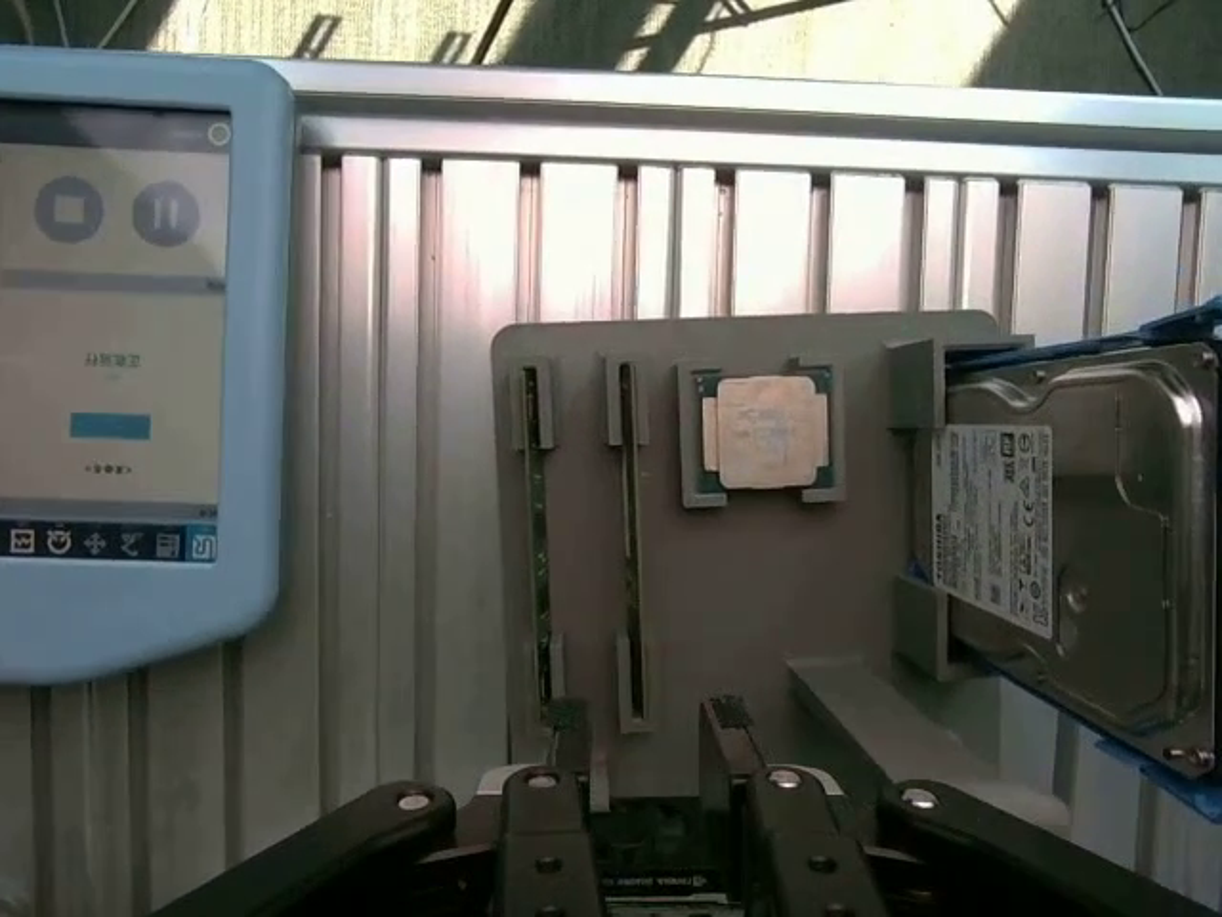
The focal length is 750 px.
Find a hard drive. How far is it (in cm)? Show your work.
Location: (1075, 459)
Endpoints: (1074, 352), (1074, 713)
Size in pixels = 713 - 352 = 361 px
Physical size: about 10.0 cm
Depth = focal length * physical size / size in pixels = 750 * 10.0 / 361 = 20.8 cm
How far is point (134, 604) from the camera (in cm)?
26.5
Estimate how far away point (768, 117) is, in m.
0.308
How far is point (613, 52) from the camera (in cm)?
112.6
